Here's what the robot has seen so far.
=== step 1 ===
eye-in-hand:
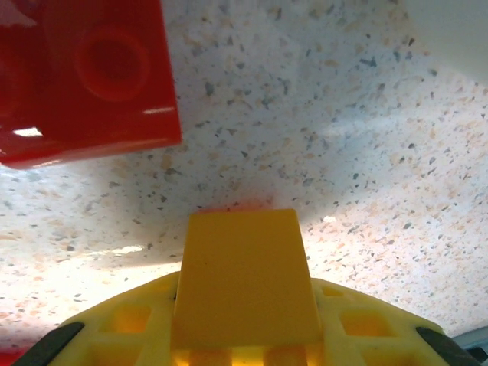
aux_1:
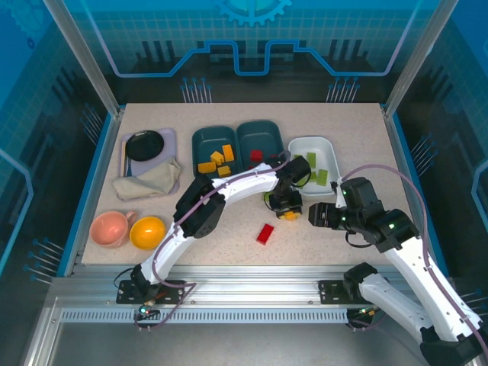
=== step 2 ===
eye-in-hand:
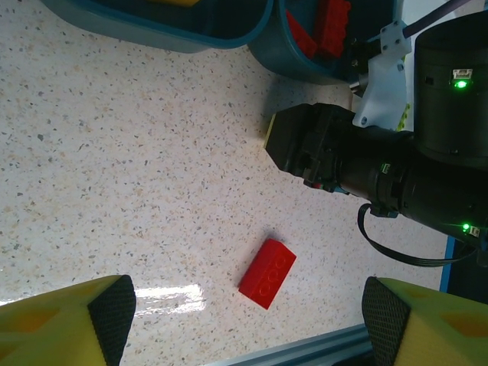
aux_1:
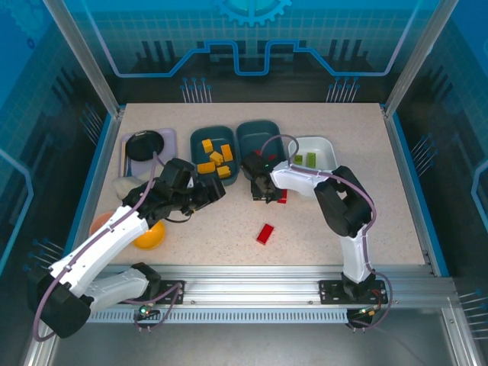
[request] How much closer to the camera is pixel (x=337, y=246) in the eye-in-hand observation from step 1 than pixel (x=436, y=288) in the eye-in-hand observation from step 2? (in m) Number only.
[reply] 0.490
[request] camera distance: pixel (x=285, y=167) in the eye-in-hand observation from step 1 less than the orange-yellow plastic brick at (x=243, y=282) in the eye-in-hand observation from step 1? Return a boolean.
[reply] False
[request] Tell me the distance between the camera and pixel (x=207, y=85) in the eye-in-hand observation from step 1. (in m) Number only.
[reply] 0.068
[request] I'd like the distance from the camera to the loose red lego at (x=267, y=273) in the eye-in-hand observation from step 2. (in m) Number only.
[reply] 0.301
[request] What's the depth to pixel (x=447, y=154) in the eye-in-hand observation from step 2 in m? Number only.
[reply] 0.156
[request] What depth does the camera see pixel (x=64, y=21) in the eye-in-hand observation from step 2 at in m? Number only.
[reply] 0.200
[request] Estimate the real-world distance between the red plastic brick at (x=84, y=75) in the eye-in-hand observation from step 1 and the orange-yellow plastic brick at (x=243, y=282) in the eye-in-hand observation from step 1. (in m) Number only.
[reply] 0.052
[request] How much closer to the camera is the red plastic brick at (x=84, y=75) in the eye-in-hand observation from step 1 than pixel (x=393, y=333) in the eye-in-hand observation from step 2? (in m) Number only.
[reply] 0.033
